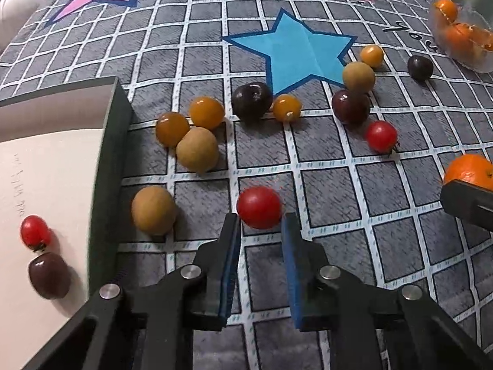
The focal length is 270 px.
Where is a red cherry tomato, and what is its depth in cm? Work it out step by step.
Location: (259, 207)
Edge pixels: (236, 207), (281, 207)
Apparent size = 281 − 236 = 45 px
Real size ≈ 2.3 cm
Distance = focal length × real size ÷ apparent size = 270 × 2.3 ÷ 45 = 13.8 cm
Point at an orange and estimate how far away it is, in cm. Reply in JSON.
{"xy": [471, 168], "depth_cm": 11.2}
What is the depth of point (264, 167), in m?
0.168
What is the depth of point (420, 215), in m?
0.157
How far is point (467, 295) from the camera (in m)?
0.126
